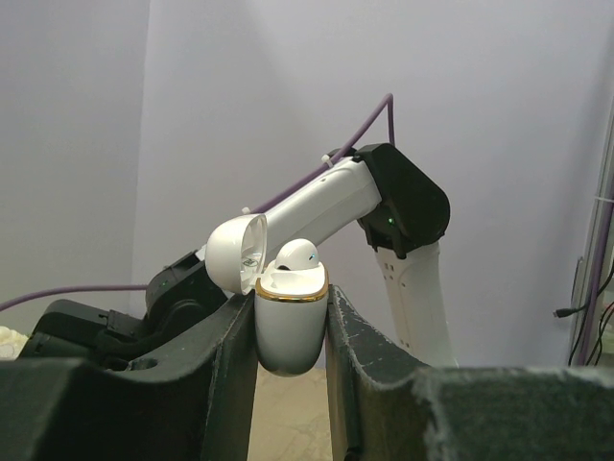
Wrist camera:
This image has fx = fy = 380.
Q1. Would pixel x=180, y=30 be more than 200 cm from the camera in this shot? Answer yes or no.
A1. No

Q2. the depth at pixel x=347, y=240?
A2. 81.6 cm

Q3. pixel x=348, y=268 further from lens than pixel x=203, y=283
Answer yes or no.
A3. Yes

